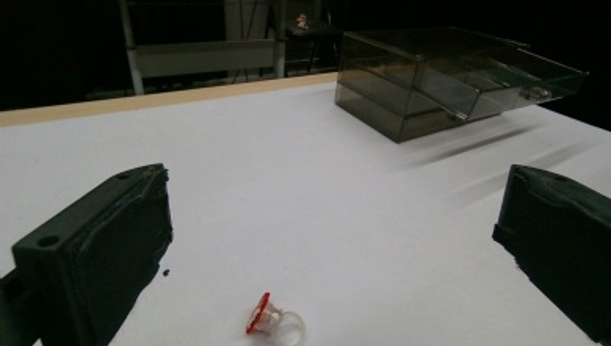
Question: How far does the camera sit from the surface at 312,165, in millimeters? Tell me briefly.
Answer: The surface at 312,165 is at a depth of 357 mm.

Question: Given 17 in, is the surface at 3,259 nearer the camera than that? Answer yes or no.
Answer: yes

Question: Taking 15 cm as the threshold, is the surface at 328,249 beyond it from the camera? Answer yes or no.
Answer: yes

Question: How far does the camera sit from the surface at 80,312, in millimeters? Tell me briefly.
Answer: The surface at 80,312 appears at a camera distance of 62 mm.

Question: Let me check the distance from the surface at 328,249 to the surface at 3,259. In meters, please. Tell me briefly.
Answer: A string stretched from the surface at 328,249 to the surface at 3,259 would measure 0.218 m.

